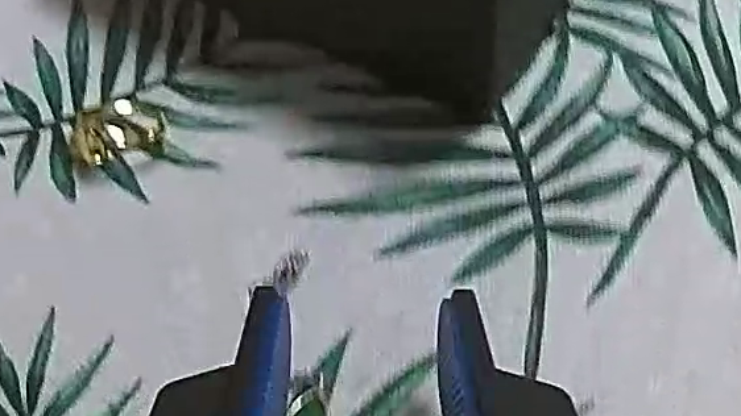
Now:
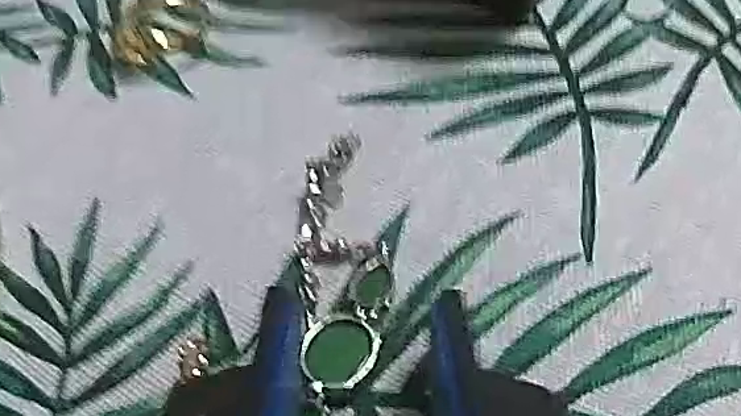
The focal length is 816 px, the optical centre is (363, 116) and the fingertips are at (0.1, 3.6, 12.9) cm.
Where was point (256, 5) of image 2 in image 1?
[215, 98]
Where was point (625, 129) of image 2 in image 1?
[582, 247]
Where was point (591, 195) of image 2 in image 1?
[538, 322]
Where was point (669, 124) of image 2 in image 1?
[629, 240]
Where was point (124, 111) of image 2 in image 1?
[82, 215]
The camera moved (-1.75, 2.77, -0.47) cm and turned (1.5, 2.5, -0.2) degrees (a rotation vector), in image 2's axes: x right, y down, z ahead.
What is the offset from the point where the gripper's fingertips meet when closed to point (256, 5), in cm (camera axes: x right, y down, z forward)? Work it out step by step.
In image 1: (215, 98)
Lens distortion: small
Corrected for the turn = (215, 98) rotated by (-1.5, -2.5, 0.2) degrees = (178, 119)
Parallax in y = 119 - 5 = 114 px
Pixels from centre = 119 - 116 = 3 px
Depth = (focal length * move down - pixels from centre * move ahead) / parallax = (816 * 2.77 - 3 * (-0.47)) / 114 = (2260.32 - (-1.41)) / 114 = 2261.73 / 114 = 19.8 cm
Right of the camera = (x - centre x) * depth / focal length = (256 - 363) * 19.8 / 816 = -2.6 cm
Down from the camera = (y - centre y) * depth / focal length = (5 - 116) * 19.8 / 816 = -2.7 cm
Offset = (right, down, depth) - fingertips = (-2.6, -2.7, 19.8) - (0.1, 3.6, 12.9) = (-2.7, -6.3, 6.9) cm
If I closed now, would that point be between the fingertips? no
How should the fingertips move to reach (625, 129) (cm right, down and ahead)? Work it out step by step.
In image 1: (582, 247)
Lens distortion: small
Corrected for the turn = (582, 247) rotated by (-1.5, -2.5, 0.2) degrees = (545, 268)
Parallax in y = 268 - 129 = 139 px
Pixels from centre = 268 - 116 = 152 px
Depth = (focal length * move down - pixels from centre * move ahead) / parallax = (816 * 2.77 - 152 * (-0.47)) / 139 = (2260.32 - (-71.44)) / 139 = 2331.76 / 139 = 16.8 cm
Right of the camera: about 5.6 cm
Down from the camera: about 0.3 cm
Offset = (right, down, depth) - fingertips = (5.6, 0.3, 16.8) - (0.1, 3.6, 12.9) = (5.5, -3.3, 3.9) cm
If I closed now, would that point be between the fingertips? no
